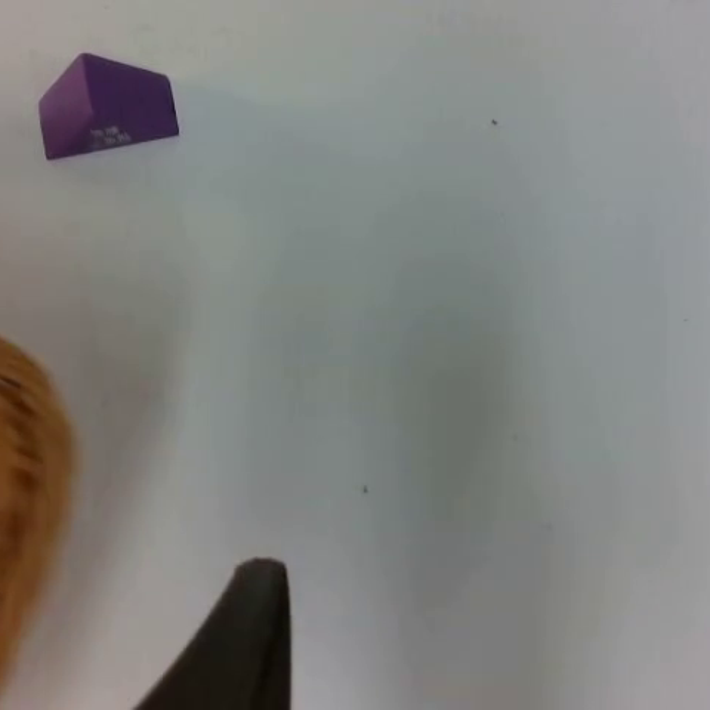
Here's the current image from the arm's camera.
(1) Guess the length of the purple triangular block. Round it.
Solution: Approximately 2 in
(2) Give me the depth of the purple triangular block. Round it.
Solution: Approximately 15 in
